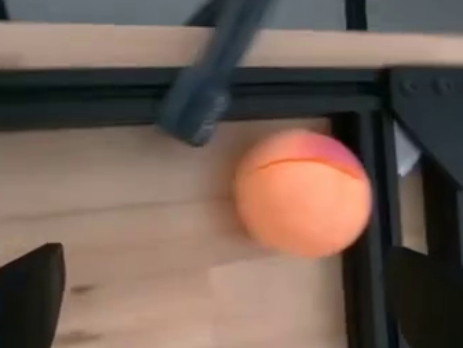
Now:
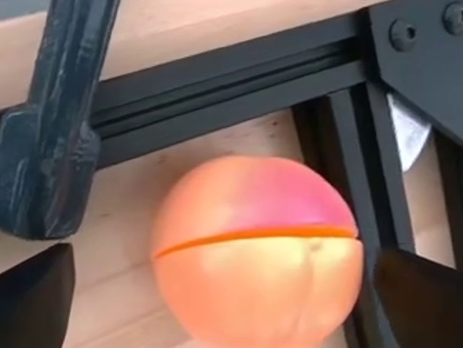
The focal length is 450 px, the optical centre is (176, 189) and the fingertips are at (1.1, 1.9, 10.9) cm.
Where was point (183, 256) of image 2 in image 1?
[267, 170]
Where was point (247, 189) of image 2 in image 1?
[306, 144]
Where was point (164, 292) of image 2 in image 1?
[243, 201]
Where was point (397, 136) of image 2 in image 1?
[397, 149]
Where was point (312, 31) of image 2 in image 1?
[353, 70]
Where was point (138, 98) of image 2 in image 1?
[252, 82]
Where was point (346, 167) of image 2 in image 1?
[363, 161]
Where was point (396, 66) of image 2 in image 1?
[401, 104]
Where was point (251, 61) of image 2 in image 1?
[316, 79]
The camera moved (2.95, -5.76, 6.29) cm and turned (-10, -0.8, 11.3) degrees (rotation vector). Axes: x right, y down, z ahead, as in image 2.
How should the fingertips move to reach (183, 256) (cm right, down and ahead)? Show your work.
Match in image 1: (267, 170)
Lens distortion: small
Without the rotation = (267, 170) rotated by (10, 0.8, -11.3) degrees = (262, 71)
Parallax in y = 71 - 256 = -185 px
Pixels from centre = 71 - 189 = -118 px
Depth = (focal length * move down - pixels from centre * move ahead) / parallax = (450 * (-5.76) - (-118) * 6.29) / (-185) = (-2592 - (-742.22)) / (-185) = -1849.78 / (-185) = 10.0 cm
Right of the camera = (x - centre x) * depth / focal length = (183 - 176) * 10.0 / 450 = 0.2 cm
Down from the camera = (y - centre y) * depth / focal length = (256 - 189) * 10.0 / 450 = 1.5 cm
From the fingertips = (right, down, depth) - fingertips = (0.2, 1.5, 10.0) - (1.1, 1.9, 10.9) = (-0.9, -0.4, -0.9) cm
Between the fingers? yes
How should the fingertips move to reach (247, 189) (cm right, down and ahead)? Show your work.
Match in image 1: (306, 144)
Lens distortion: small
Without the rotation = (306, 144) rotated by (10, 0.8, -11.3) degrees = (298, 36)
Parallax in y = 36 - 189 = -153 px
Pixels from centre = 36 - 189 = -153 px
Depth = (focal length * move down - pixels from centre * move ahead) / parallax = (450 * (-5.76) - (-153) * 6.29) / (-153) = (-2592 - (-962.37)) / (-153) = -1629.63 / (-153) = 10.7 cm
Right of the camera = (x - centre x) * depth / focal length = (247 - 176) * 10.7 / 450 = 1.7 cm
Down from the camera = (y - centre y) * depth / focal length = (189 - 189) * 10.7 / 450 = 0.0 cm
From the fingertips = (right, down, depth) - fingertips = (1.7, 0.0, 10.7) - (1.1, 1.9, 10.9) = (0.6, -1.9, -0.2) cm
Between the fingers? maybe
